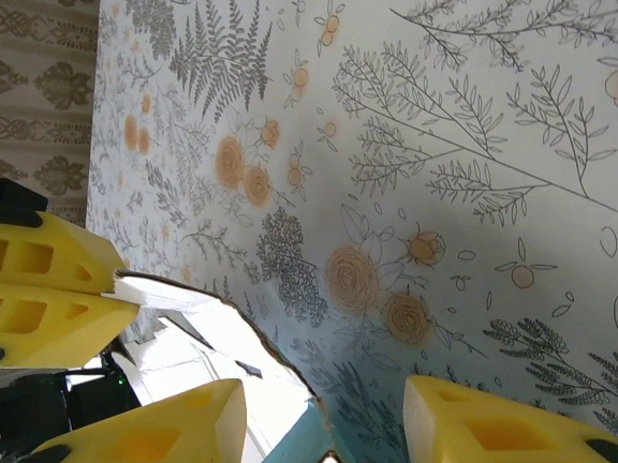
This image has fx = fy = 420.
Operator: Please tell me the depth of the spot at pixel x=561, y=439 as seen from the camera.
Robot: 2.4 in
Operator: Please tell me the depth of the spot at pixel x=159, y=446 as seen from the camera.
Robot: 2.9 in
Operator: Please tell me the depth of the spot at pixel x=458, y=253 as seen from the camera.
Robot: 7.5 in
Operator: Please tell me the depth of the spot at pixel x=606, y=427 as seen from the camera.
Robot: 5.9 in
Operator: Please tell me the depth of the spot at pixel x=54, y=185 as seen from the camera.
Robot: 26.4 in
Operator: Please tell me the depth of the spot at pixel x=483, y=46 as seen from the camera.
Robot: 6.9 in
